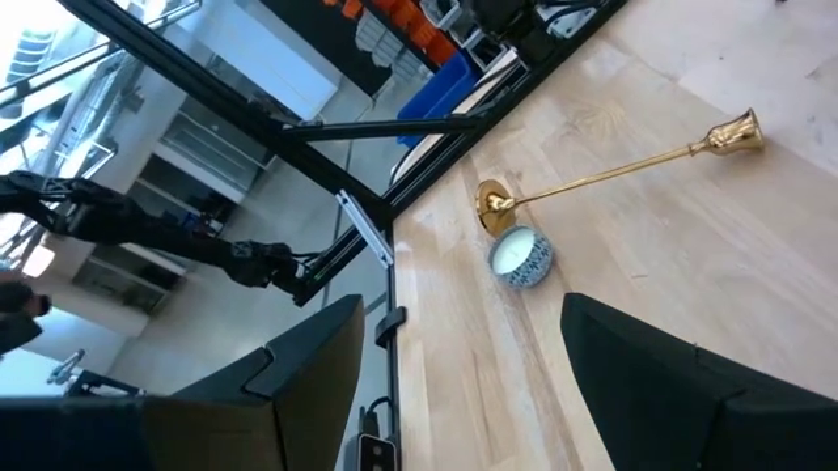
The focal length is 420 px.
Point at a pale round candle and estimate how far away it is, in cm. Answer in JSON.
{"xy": [521, 250], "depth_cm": 40.7}
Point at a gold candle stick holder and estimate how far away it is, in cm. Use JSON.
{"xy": [735, 136], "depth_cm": 31.3}
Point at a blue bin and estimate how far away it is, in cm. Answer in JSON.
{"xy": [452, 83], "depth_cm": 231.5}
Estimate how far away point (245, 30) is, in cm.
454.3
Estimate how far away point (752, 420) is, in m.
0.051
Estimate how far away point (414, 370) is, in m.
0.485
